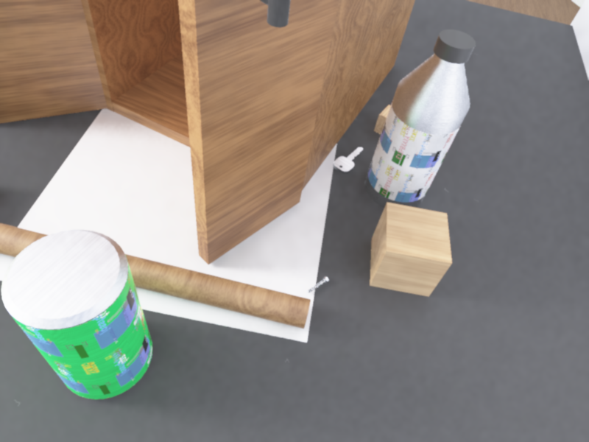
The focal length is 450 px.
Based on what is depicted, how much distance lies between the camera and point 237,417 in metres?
0.331

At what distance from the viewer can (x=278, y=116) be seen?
34.0cm

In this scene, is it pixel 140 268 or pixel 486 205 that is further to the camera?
pixel 486 205

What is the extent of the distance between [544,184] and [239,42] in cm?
43.1

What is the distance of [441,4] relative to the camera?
2.666 ft

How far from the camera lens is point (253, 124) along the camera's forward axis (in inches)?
12.74

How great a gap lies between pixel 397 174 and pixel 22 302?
33.1 centimetres

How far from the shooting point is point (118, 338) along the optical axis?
27.5 cm

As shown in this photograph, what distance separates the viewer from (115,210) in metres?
0.436

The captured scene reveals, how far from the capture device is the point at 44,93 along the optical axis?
0.481m

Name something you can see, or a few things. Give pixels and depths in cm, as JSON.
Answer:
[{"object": "key", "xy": [347, 162], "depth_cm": 51.2}, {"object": "cube", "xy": [410, 250], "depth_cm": 37.7}, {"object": "bottle", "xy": [421, 124], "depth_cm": 39.3}, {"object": "can", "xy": [81, 311], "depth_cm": 24.0}]

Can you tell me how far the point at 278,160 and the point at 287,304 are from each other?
4.72 inches

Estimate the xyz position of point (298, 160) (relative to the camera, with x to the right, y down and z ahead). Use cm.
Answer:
(0.4, -5.5, 40.7)

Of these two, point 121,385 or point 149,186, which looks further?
point 149,186

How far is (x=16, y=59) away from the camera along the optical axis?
0.444 meters

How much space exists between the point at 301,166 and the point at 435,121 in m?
0.124

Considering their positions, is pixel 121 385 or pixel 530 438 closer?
pixel 121 385

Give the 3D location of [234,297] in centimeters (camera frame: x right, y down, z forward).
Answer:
(-4.9, 6.2, 36.5)
